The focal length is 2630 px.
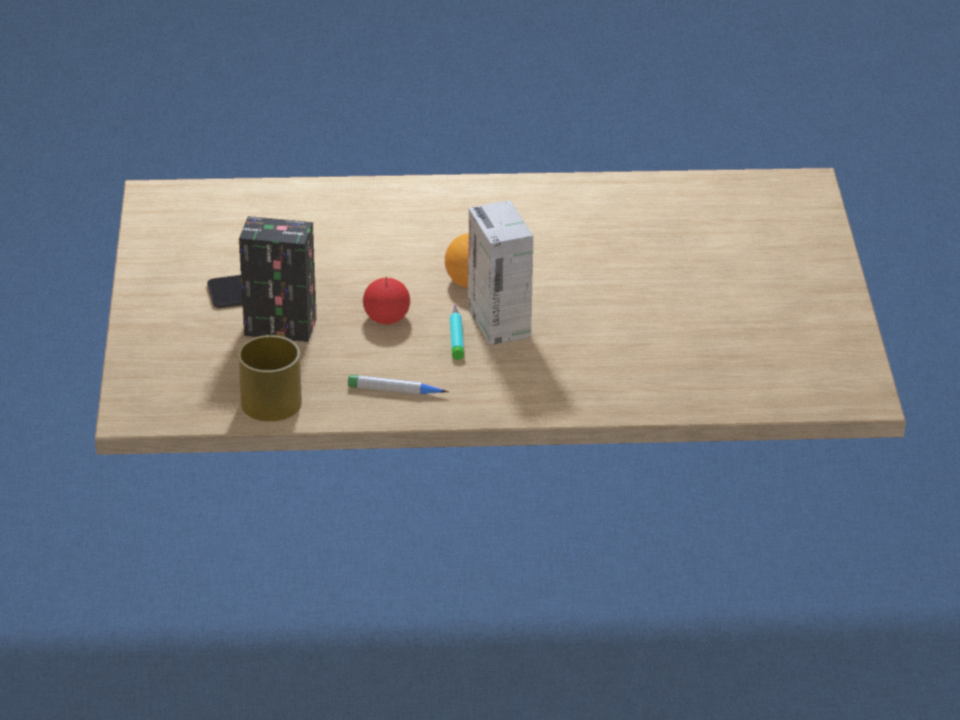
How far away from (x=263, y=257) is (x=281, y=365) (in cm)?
15.2

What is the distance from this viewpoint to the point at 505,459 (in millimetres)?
4659

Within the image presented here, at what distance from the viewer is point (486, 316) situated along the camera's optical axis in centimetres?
362.3

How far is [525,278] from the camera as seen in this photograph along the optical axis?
3588 millimetres

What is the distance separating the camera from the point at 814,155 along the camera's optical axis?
17.984ft

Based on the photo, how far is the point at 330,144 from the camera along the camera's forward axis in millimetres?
5502

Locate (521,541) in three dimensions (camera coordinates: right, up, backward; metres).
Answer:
(0.071, -0.309, -4.479)

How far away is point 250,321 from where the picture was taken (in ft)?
11.91

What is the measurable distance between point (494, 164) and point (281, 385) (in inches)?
80.68

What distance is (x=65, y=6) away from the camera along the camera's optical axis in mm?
5969

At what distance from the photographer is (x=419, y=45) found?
5838 millimetres

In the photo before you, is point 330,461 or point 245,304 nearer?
point 245,304

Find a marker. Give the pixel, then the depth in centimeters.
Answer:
(456, 334), 362.6 centimeters

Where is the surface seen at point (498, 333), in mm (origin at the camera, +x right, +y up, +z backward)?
(26, 37, -3628)

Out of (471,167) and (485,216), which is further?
(471,167)

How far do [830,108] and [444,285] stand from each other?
2092 mm

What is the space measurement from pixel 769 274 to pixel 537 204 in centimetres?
37.6

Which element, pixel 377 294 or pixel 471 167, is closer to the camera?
pixel 377 294
